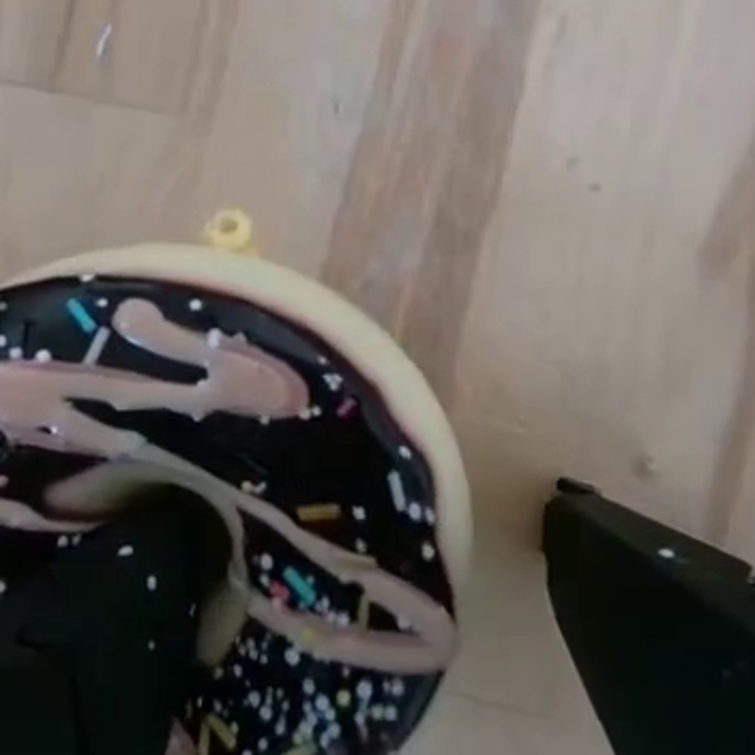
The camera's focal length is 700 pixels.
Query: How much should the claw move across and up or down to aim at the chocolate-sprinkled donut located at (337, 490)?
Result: 0.7 cm to the left / 1.6 cm up
